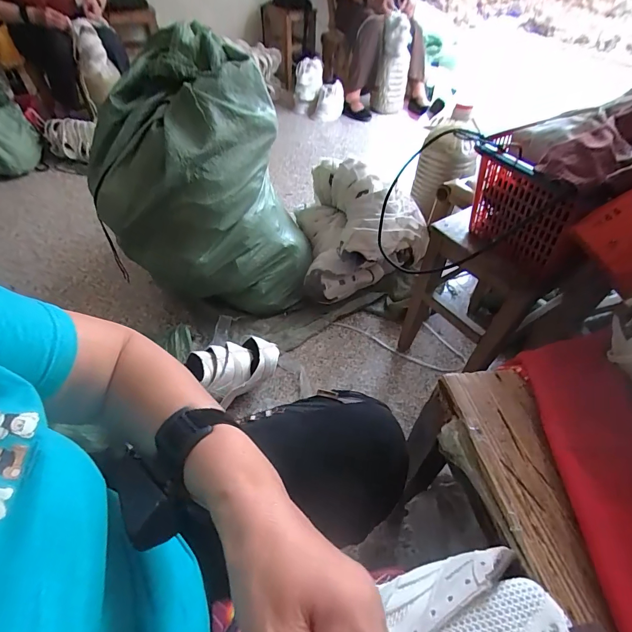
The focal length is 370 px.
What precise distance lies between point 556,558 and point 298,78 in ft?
8.341

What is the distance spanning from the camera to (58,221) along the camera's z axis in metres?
1.442

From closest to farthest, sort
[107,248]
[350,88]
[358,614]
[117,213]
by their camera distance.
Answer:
[358,614]
[117,213]
[107,248]
[350,88]

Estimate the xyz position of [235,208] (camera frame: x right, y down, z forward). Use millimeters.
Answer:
(-192, -255, 881)

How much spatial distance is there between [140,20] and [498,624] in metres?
2.815

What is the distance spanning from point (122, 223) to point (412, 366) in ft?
2.560

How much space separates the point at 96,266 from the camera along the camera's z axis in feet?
4.151

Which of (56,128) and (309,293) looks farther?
(56,128)

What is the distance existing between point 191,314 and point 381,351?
0.604 m

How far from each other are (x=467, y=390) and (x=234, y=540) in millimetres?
298

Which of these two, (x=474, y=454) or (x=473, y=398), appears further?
(x=473, y=398)

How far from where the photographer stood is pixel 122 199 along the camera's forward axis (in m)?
0.785

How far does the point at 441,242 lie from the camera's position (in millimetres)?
703

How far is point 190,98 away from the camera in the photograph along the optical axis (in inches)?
31.30

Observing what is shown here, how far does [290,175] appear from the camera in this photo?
1772 millimetres

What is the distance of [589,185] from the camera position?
0.444 meters

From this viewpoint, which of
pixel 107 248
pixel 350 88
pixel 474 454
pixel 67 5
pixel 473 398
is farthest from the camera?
pixel 350 88

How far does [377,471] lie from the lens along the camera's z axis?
1.418 ft

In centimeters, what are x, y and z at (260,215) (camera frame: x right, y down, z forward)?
(-14.5, -26.1, 96.7)

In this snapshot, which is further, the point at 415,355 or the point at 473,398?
the point at 415,355

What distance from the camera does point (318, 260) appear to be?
108.5 centimetres

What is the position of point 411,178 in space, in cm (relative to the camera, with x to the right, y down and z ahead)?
(35.9, -51.8, 140.2)

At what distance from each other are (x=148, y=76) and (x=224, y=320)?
611 millimetres
